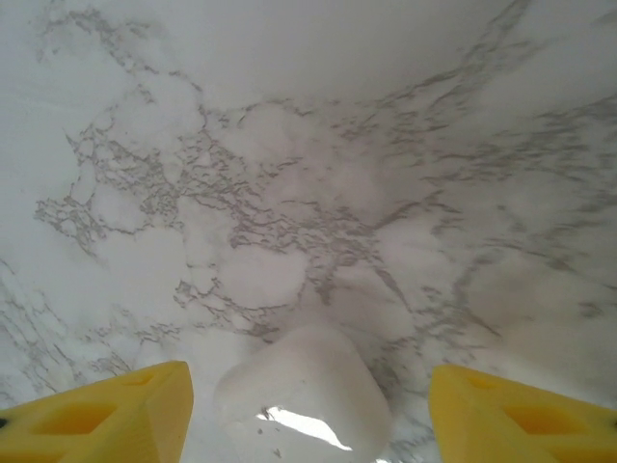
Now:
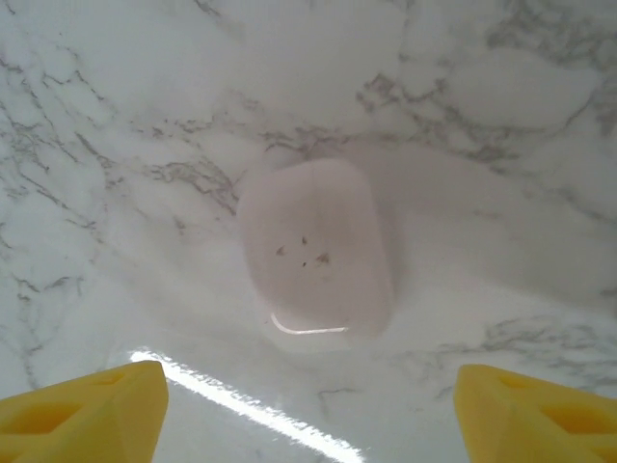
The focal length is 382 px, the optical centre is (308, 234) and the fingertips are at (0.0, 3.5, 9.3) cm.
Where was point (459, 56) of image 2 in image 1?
[219, 258]
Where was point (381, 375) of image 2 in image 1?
out of view
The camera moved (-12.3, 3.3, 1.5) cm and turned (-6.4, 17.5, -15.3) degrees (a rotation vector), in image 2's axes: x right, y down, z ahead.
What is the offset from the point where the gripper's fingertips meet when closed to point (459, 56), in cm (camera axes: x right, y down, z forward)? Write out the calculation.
Same point in image 1: (219, 258)
Lens distortion: small
Without the rotation = (219, 258) rotated by (6.4, -17.5, 15.3) degrees = (85, 171)
Parallax in x = 85 − 459 = -374 px
Pixels from centre = 85 − 308 = -223 px
Depth = (focal length × move right − pixels from centre × move ahead) ÷ parallax = (382 × (-12.3) − (-223) × 1.5) ÷ (-374) = (-4698.6 − (-334.5)) ÷ (-374) = -4364.1 ÷ (-374) = 11.7 cm
Right of the camera = (x − centre x) × depth ÷ focal length = (459 − 308) × 11.7 ÷ 382 = 4.6 cm
Down from the camera = (y − centre y) × depth ÷ focal length = (56 − 234) × 11.7 ÷ 382 = -5.5 cm
Offset = (right, down, depth) − fingertips = (4.6, -5.5, 11.7) − (0.0, 3.5, 9.3) = (4.6, -9.0, 2.4) cm
Would closing now pinch that exact spot? no
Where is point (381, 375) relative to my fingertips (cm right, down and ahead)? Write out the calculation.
Same point in image 1: out of view, so can't triangulate
Estimated depth ≈ 13.3 cm
Right of the camera = (x − centre x) × depth ÷ focal length = (381 − 308) × 13.3 ÷ 382 = 2.5 cm
Down from the camera = (y − centre y) × depth ÷ focal length = (375 − 234) × 13.3 ÷ 382 = 4.9 cm
Offset = (right, down, depth) − fingertips = (2.5, 4.9, 13.3) − (0.0, 3.5, 9.3) = (2.5, 1.4, 4.0) cm
Would closing now pinch that exact spot? no
